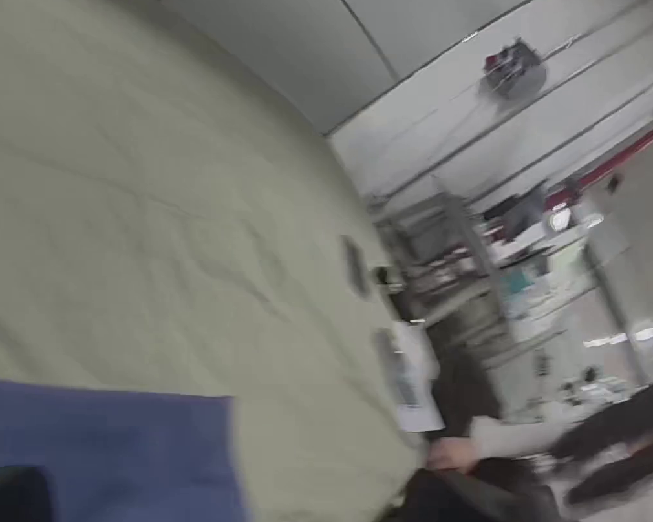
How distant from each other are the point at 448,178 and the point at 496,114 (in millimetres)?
570

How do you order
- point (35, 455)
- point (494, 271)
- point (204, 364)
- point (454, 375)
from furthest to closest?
point (494, 271)
point (454, 375)
point (204, 364)
point (35, 455)

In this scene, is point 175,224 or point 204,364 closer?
point 204,364

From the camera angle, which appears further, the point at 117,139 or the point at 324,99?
the point at 324,99

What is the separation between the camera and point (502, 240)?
2467 millimetres

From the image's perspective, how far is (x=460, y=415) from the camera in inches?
28.48

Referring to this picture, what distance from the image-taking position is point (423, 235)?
262.0 centimetres

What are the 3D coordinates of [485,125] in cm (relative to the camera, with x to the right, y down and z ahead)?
(109.2, -90.5, 227.0)

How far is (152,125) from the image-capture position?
0.394 m

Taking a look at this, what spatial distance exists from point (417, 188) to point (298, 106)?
1.075 metres

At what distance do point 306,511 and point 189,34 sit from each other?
37.58 inches

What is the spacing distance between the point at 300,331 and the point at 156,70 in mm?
448

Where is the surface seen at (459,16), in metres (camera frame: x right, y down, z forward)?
(0.755, -1.248, 1.596)

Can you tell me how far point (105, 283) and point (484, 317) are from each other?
3.125 m

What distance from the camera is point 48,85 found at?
269mm

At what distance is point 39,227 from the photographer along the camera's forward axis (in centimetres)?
20.2

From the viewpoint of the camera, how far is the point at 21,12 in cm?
27.5

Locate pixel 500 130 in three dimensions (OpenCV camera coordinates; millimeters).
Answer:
(1189, -868, 2249)

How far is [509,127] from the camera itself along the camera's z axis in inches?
87.50

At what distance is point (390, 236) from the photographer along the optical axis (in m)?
1.855

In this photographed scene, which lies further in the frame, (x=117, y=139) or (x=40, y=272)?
(x=117, y=139)

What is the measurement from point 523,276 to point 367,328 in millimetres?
2244

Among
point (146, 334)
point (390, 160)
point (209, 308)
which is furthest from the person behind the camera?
point (390, 160)
